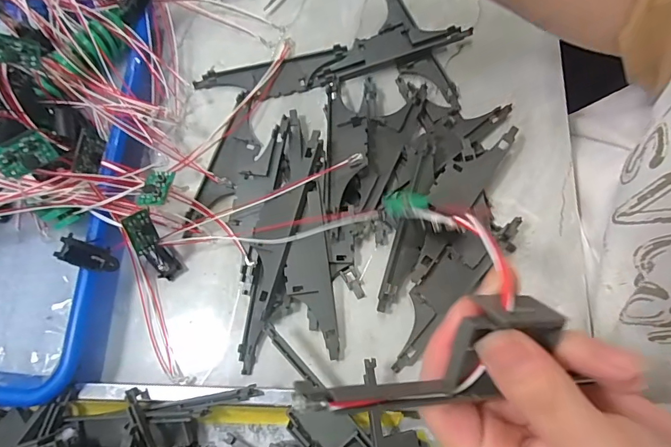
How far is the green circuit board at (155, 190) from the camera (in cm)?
27.5
